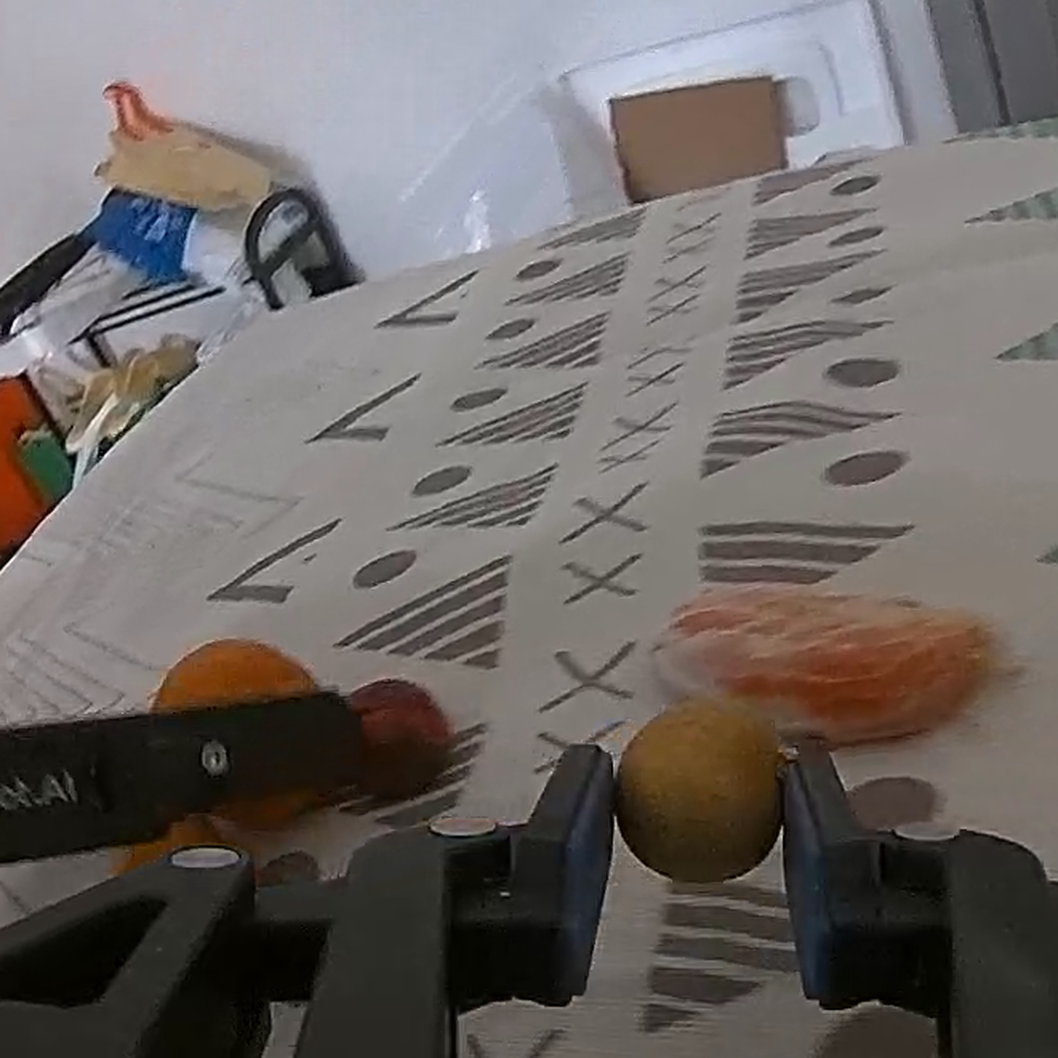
Query: If the camera rolled a full turn around its lens axis, which side of the image would the orange fruit at [258, 665] be on, right or left?
Result: Left.
Query: Which direction, left or right, would a camera pan that heads away from the yellowish fruit at [703, 765]?
Result: Left.
Query: If a reach ended at the yellowish fruit at [703, 765] instead of the orange fruit at [258, 665], which way must the arm go to fix it, right or left?
Result: Left.
Query: If someone said the yellowish fruit at [703, 765] is farther from the camera than the orange fruit at [258, 665], would they be right or wrong?
Result: Wrong.
